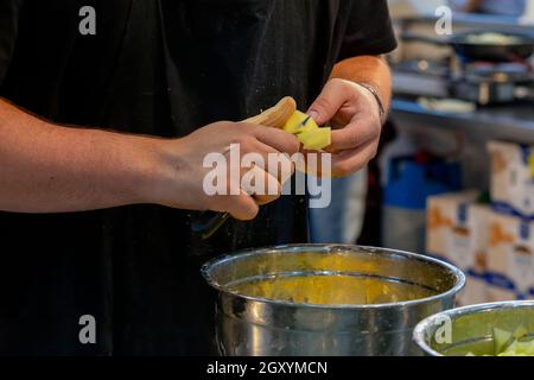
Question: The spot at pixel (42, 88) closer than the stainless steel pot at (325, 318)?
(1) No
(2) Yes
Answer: (1) No

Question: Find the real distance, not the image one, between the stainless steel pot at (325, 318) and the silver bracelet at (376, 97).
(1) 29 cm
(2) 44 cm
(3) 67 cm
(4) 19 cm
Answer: (2) 44 cm

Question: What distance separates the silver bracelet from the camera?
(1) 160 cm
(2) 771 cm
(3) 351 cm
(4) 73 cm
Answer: (1) 160 cm

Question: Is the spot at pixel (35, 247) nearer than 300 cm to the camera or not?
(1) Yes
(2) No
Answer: (1) Yes

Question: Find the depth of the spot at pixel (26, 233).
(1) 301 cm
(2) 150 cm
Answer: (2) 150 cm

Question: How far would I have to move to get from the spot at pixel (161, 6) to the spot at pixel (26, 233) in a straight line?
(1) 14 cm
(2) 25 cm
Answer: (2) 25 cm

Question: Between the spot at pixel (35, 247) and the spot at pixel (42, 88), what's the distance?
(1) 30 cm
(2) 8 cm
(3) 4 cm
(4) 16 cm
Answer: (4) 16 cm

